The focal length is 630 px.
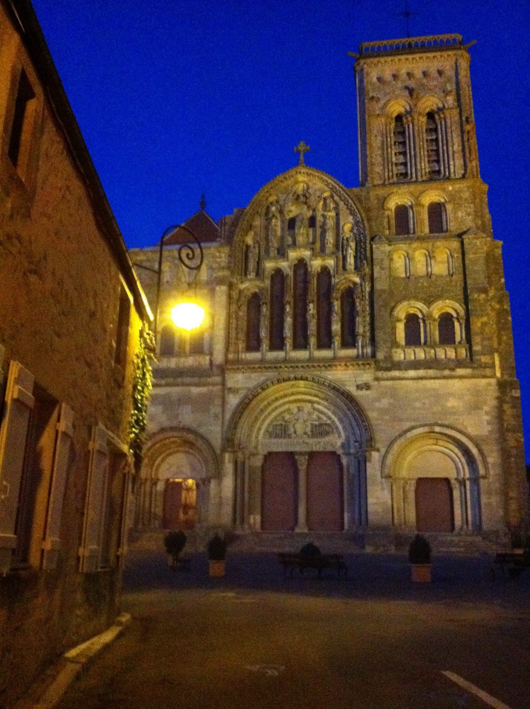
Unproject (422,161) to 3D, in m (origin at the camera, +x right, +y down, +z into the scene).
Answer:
(7.20, -8.82, 28.64)

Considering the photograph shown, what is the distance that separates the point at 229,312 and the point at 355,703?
73.2 feet

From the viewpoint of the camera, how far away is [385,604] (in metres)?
11.4

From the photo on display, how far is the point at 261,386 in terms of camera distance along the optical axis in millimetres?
25422

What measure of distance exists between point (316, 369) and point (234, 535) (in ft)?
23.6

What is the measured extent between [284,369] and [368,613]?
51.6 feet

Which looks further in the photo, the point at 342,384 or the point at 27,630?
the point at 342,384

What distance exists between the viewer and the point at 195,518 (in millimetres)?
25688

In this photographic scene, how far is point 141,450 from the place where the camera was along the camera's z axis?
10648 mm

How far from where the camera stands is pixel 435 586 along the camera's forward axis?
47.9 ft

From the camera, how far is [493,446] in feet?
77.2

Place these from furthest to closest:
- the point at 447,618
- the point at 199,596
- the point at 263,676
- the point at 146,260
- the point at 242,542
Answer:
the point at 146,260 → the point at 242,542 → the point at 199,596 → the point at 447,618 → the point at 263,676

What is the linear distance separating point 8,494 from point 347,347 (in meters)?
21.8

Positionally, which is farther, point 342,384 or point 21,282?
point 342,384

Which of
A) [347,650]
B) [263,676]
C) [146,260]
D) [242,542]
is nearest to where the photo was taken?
[263,676]

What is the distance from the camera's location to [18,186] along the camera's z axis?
15.5ft

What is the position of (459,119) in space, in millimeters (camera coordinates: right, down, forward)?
(8956, -10837, 28953)

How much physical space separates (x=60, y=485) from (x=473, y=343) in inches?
840

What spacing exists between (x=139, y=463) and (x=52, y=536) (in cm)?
506

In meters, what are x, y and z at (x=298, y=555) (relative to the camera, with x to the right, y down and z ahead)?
(0.87, 5.15, 16.08)

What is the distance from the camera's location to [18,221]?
482 centimetres

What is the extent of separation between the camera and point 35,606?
5406 millimetres
